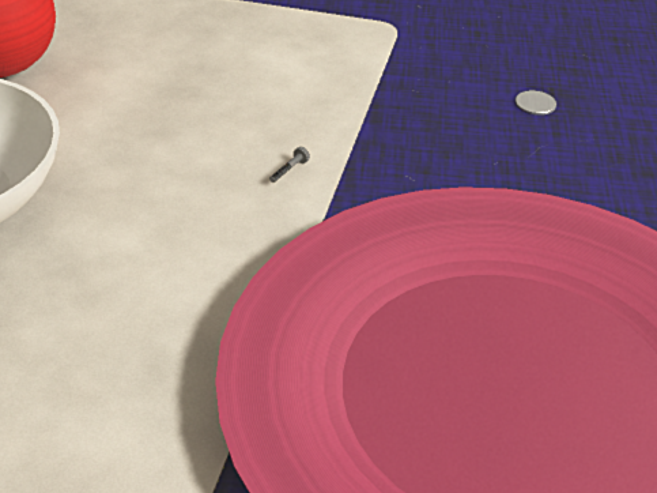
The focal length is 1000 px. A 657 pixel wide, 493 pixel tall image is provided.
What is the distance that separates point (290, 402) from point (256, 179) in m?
0.17

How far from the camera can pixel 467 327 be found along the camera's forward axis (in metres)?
0.46

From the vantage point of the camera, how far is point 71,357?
43.9 centimetres

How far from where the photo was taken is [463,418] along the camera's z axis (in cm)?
41.6

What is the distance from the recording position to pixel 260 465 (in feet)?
1.25

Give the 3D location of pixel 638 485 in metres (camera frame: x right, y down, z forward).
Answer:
(0.122, 0.094, 0.394)

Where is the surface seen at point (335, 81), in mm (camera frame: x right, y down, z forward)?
(4, -102, 618)

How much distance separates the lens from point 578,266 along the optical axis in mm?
483

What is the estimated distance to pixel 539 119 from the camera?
1.956 ft

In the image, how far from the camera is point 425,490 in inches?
15.29

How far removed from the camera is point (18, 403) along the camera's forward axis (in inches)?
16.49
